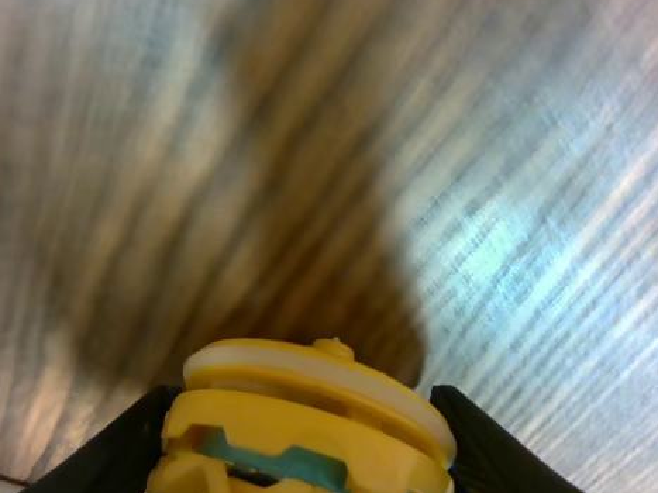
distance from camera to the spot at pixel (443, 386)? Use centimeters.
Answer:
9.1
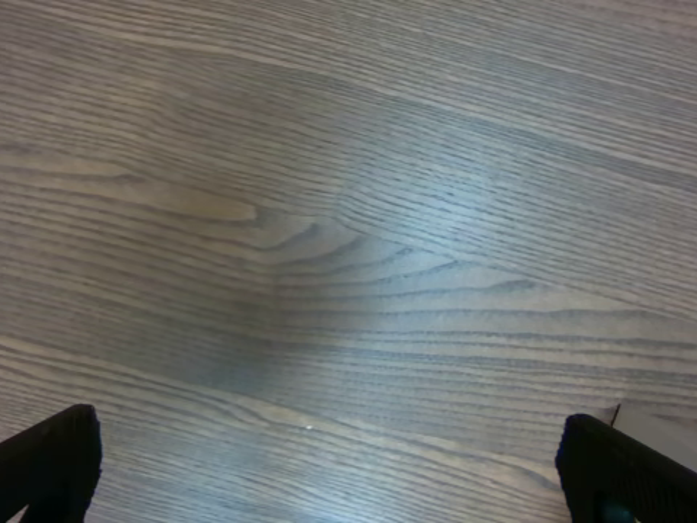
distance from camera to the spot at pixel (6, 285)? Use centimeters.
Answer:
29.3
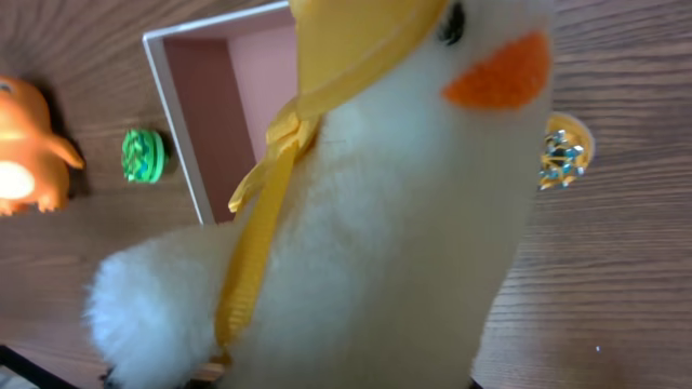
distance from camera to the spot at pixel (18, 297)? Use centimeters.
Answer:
54.2
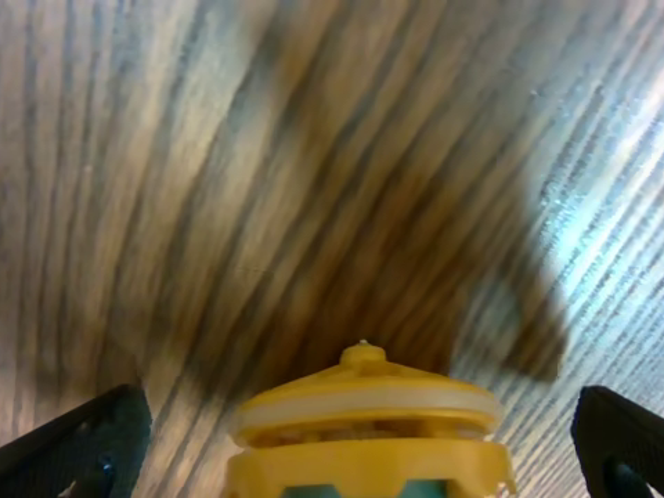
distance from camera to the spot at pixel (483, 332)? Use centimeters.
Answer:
9.5
